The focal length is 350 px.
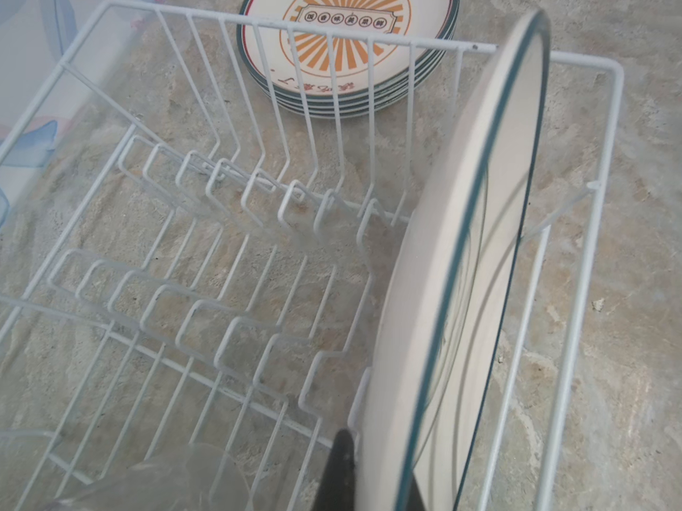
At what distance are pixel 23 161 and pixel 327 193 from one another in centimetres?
35.5

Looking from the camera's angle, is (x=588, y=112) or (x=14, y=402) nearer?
(x=588, y=112)

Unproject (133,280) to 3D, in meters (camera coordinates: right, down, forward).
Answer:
(-0.178, 0.020, 0.317)

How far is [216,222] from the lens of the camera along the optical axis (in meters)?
0.316

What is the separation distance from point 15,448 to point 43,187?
9.05 inches

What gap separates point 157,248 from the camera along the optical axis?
322 mm

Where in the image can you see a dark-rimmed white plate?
[459,280]

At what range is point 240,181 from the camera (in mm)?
318

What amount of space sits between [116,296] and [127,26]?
0.333m

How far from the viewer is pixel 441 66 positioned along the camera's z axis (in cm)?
31.2

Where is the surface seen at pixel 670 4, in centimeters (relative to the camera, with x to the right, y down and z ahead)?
(28.5, -20.3, 27.6)

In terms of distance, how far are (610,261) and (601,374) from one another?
0.073 m

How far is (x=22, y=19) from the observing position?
0.368m

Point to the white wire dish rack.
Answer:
[308,30]

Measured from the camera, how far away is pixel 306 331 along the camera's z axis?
0.266m

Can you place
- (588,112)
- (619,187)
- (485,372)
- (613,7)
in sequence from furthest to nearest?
(613,7), (588,112), (619,187), (485,372)

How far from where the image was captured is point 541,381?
21.8 cm

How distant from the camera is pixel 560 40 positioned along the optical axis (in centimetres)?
29.1

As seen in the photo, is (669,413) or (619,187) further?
(619,187)
